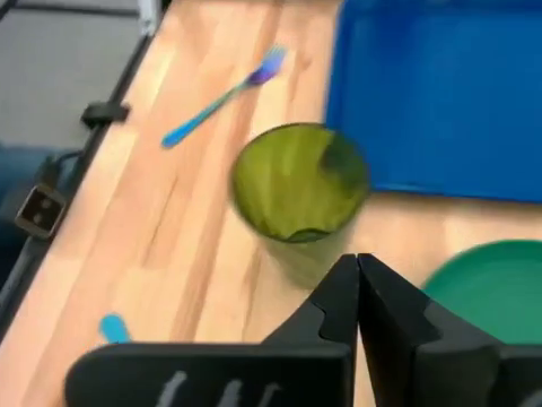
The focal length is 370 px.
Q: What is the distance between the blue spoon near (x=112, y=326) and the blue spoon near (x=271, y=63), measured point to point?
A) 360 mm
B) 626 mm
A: A) 360 mm
